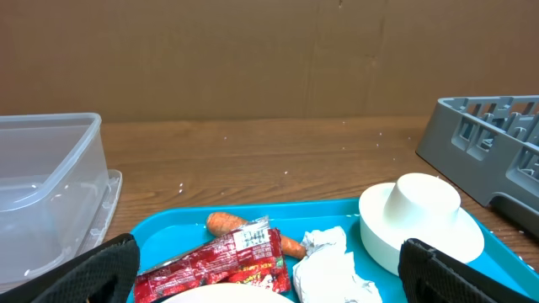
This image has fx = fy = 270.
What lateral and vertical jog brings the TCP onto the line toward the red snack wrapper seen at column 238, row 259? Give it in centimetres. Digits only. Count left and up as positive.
[3.0, -13.7]
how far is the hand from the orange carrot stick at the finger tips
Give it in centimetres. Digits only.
21.9
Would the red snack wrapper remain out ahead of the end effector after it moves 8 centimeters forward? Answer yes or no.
yes
